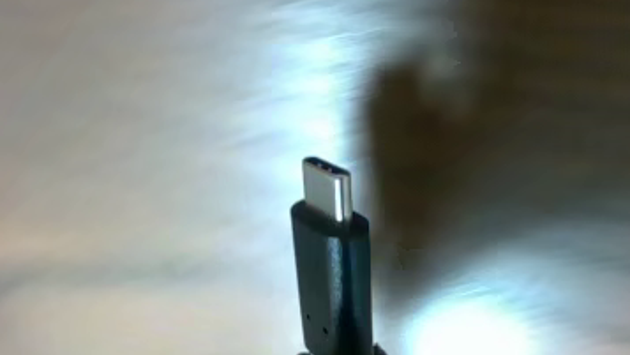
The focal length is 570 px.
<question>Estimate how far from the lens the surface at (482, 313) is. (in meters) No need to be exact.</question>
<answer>0.09 meters</answer>
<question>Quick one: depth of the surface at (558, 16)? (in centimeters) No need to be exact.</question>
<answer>6 centimeters</answer>
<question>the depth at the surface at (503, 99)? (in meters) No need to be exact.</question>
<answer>0.07 meters</answer>
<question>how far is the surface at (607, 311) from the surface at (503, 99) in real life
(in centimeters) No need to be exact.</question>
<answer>4 centimeters</answer>
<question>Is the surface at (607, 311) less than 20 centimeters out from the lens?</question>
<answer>yep</answer>
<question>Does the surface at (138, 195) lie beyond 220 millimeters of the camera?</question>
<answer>nope</answer>
